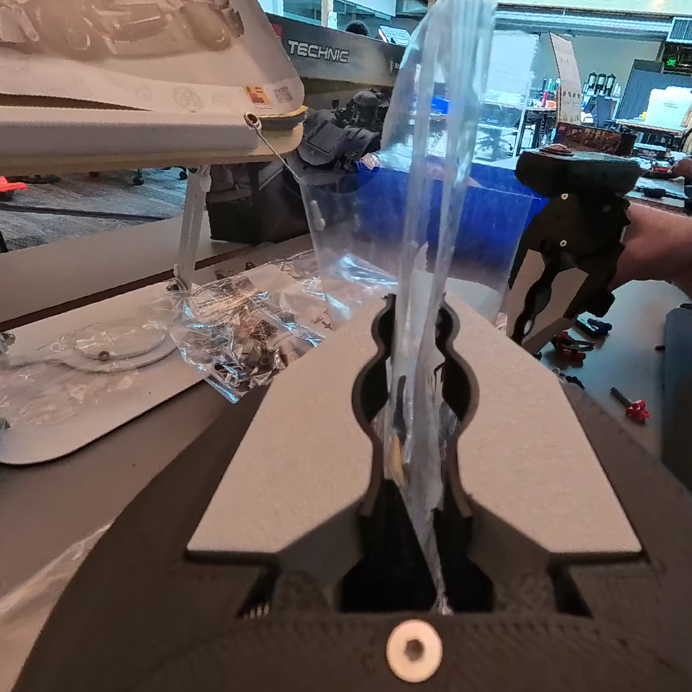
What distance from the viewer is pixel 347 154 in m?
0.70

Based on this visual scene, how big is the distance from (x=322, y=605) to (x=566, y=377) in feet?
1.24

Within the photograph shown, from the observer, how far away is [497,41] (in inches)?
174.77

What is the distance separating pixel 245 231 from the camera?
62.0cm

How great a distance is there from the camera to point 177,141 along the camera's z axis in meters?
0.31

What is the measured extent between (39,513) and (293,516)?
0.25m

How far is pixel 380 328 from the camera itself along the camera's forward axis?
0.12 metres

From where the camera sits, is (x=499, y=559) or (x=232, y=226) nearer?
(x=499, y=559)

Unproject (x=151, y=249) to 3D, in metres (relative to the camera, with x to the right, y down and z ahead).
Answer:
(-0.230, -0.120, 0.593)

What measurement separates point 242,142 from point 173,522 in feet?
1.06

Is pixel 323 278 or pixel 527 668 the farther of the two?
pixel 323 278

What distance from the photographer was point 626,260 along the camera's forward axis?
0.35 meters

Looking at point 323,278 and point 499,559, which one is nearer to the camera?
point 499,559

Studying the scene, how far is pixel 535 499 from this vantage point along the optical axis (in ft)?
0.22

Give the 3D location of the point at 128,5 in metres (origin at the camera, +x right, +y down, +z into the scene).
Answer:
(-0.137, -0.223, 0.317)

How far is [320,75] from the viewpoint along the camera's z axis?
597 mm

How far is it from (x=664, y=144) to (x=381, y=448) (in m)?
5.80

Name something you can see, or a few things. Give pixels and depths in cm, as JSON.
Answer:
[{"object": "bag", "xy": [438, 170], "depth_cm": 10.3}]
